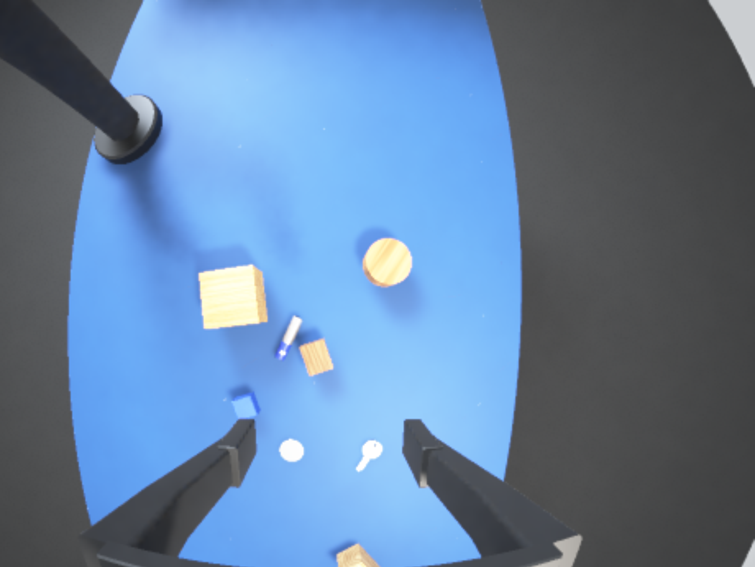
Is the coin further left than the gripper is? yep
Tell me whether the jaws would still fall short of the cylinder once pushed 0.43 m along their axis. nope
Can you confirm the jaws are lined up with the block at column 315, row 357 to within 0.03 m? yep
